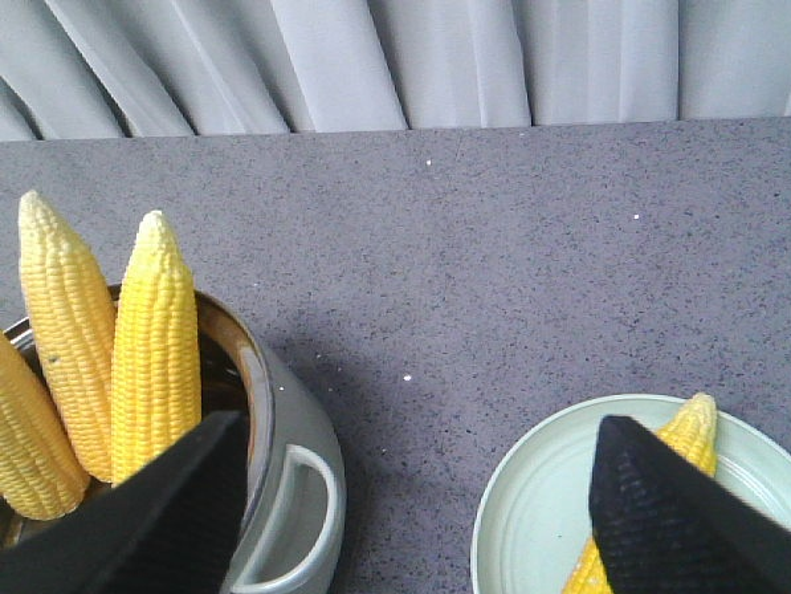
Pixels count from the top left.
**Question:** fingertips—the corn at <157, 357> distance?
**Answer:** 27.3 cm

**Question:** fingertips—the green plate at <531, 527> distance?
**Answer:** 30.0 cm

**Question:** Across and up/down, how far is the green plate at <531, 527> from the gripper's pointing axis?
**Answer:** 6.7 cm right, 19.8 cm down

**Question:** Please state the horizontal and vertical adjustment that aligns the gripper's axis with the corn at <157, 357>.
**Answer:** 14.0 cm left, 8.6 cm down

